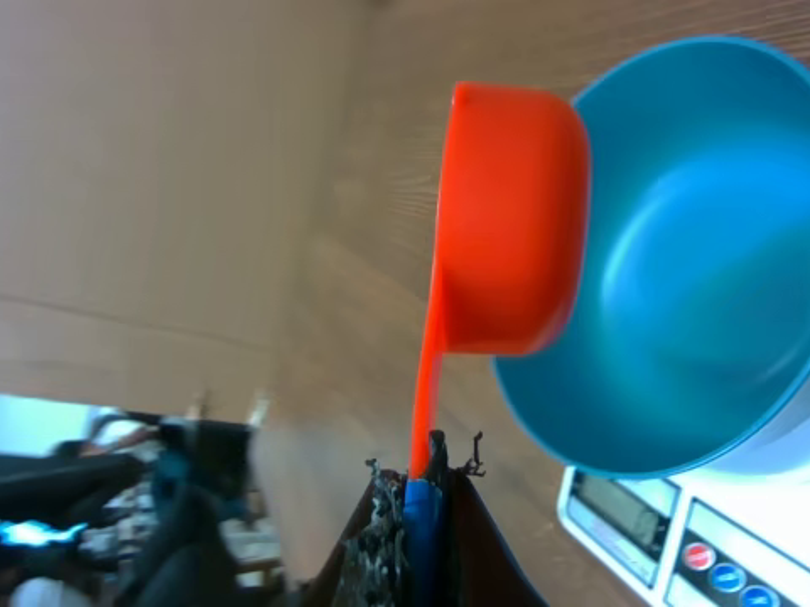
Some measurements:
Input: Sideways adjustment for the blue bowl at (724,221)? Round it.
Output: About 13 cm to the right.
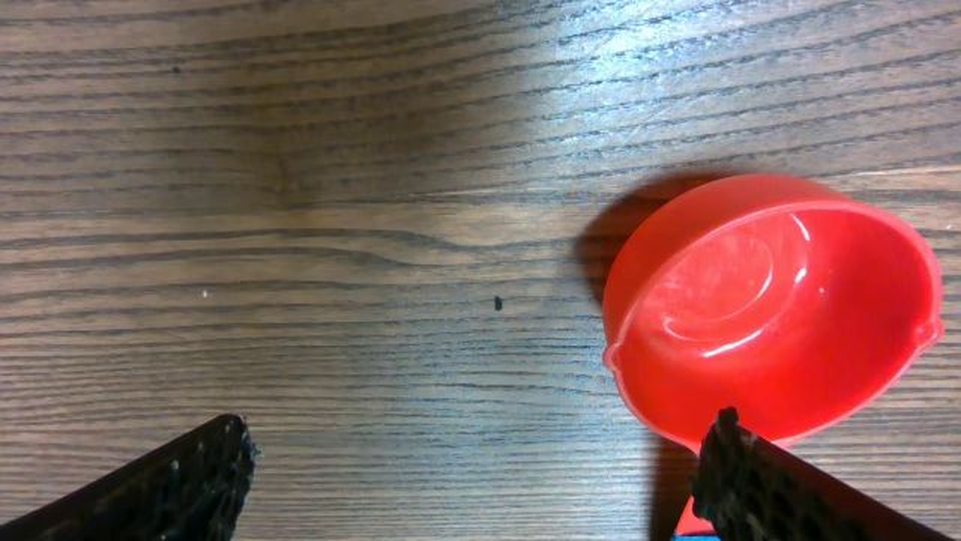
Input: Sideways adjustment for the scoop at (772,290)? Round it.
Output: About 8 cm to the right.
